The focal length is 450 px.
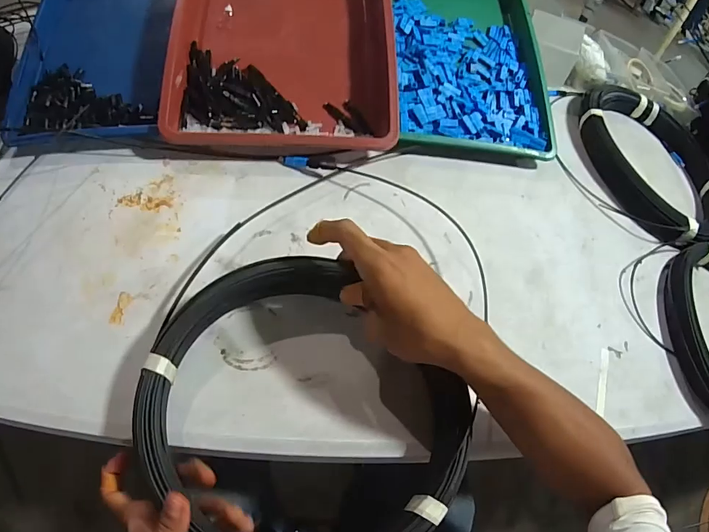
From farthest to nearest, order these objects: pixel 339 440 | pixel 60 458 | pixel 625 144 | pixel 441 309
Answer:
pixel 60 458
pixel 625 144
pixel 339 440
pixel 441 309

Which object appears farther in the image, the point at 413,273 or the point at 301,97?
the point at 301,97

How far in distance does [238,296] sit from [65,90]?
0.393 metres

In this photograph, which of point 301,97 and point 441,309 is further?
point 301,97

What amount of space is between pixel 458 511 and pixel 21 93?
768mm

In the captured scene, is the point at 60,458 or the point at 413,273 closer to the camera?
the point at 413,273

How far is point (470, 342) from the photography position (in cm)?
30.3

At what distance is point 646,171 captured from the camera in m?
0.625

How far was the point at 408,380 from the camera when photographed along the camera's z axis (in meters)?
0.380

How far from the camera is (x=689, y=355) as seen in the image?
423 mm

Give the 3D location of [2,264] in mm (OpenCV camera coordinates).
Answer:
(-367, -9, 365)

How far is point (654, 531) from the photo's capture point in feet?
0.760

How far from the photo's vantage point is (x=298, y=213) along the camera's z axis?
1.493 feet

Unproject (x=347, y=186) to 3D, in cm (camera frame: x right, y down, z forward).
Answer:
(-0.7, -8.7, 48.7)

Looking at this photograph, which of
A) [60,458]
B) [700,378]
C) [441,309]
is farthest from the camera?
[60,458]

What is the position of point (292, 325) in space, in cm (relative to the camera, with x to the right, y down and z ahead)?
(-5.5, 5.3, 39.5)

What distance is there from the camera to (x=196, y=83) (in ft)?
1.581

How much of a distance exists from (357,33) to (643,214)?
471 millimetres

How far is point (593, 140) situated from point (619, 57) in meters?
0.269

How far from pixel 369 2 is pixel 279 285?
1.416 ft

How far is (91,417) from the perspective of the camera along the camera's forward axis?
31.3 centimetres

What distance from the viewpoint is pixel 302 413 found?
0.352 metres

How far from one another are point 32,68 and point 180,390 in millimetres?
486
